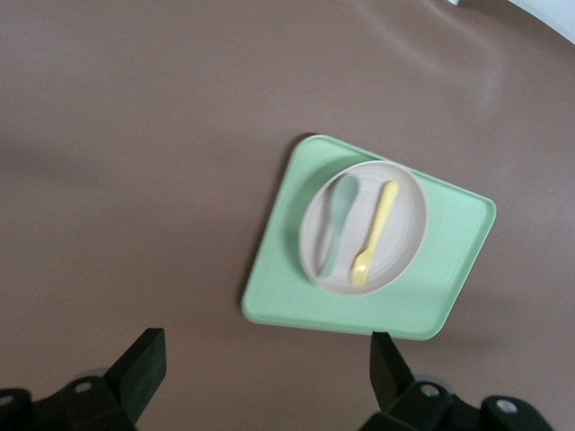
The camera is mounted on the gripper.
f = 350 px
Operator: Order the spot at pixel 436,233 and the spot at pixel 339,164 by distance to the camera: which is closest? Format: JSON
Robot: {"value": "spot at pixel 339,164"}
Operator: the depth at the plate in millimeters? Format: JSON
Robot: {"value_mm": 492}
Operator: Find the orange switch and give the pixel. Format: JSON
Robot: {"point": null}
